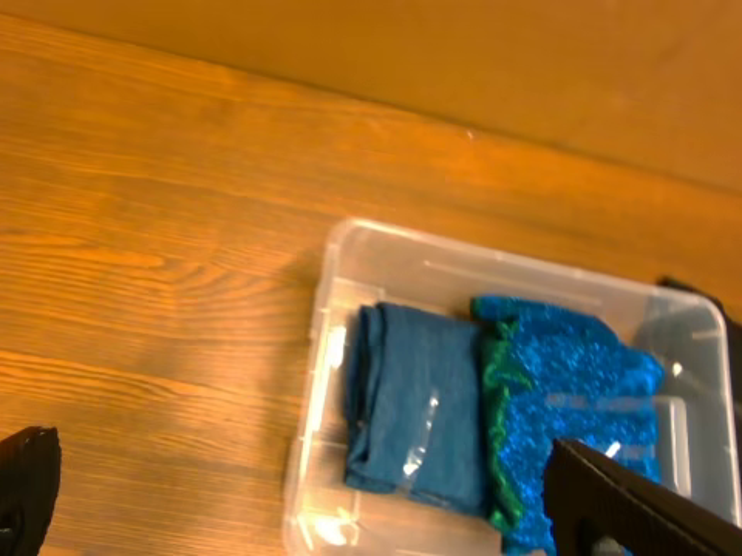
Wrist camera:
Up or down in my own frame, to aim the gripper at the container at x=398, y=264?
Shift down.

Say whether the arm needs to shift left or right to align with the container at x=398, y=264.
Right for the container at x=398, y=264.

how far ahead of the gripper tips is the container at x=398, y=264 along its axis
14.8 inches ahead.

